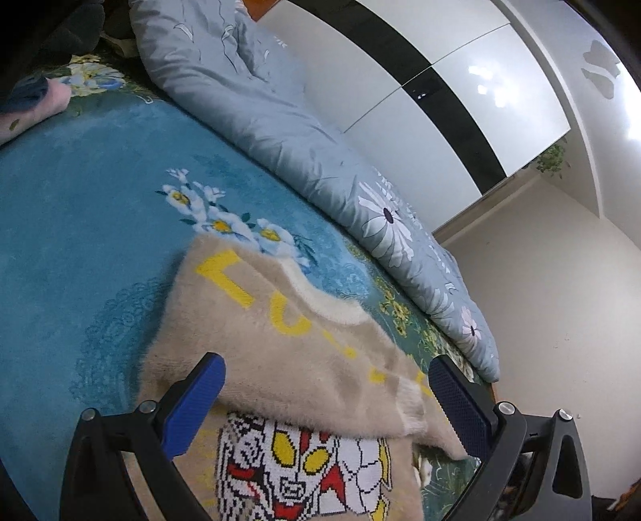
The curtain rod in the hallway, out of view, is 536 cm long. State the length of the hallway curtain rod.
The hallway curtain rod is 536 cm long.
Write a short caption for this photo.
Gripper reaching toward clothing on a bed
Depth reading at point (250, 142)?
38.7 cm
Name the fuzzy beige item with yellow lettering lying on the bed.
A sweater
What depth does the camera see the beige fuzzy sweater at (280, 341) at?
19.1 cm
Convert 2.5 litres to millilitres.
2.5 litres is 2,500 millilitres.
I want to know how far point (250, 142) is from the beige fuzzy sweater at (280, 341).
37.5 cm
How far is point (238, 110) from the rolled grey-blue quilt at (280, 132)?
9.9 cm
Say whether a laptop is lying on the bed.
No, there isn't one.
